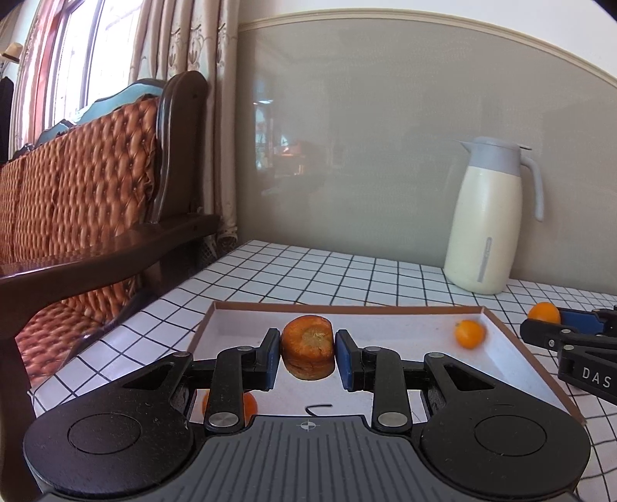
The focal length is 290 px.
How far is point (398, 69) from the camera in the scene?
1.595ft

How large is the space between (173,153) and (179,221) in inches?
5.72

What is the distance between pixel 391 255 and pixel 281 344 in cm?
53.4

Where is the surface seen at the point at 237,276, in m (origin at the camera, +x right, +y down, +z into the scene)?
(-0.120, 0.017, 0.485)

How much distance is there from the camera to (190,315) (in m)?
0.362

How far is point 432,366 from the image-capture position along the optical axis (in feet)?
0.280

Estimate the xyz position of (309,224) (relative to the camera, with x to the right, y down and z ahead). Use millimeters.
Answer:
(3, -96, 665)

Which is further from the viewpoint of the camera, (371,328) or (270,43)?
(270,43)

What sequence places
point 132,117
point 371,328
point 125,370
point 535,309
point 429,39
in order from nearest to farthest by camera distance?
point 535,309 → point 125,370 → point 371,328 → point 429,39 → point 132,117

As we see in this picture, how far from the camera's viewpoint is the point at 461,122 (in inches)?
19.07

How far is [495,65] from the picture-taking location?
16.01 inches

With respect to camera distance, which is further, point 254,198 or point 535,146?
point 254,198

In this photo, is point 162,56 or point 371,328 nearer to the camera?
point 371,328

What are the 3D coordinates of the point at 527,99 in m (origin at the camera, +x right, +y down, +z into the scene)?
(0.476, -0.362, 0.408)

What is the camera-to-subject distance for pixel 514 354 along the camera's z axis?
24.7 cm

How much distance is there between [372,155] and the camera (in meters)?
0.571

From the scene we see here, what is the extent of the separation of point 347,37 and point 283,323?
1.984 feet

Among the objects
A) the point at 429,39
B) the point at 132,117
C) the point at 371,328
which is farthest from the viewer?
the point at 132,117

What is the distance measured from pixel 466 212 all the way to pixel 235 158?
21.02 inches

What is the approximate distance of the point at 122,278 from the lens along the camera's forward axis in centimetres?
38.1

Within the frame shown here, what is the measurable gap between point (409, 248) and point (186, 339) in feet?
1.599

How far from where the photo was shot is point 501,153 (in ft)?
1.225

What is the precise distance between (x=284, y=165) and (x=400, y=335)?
47.1 cm
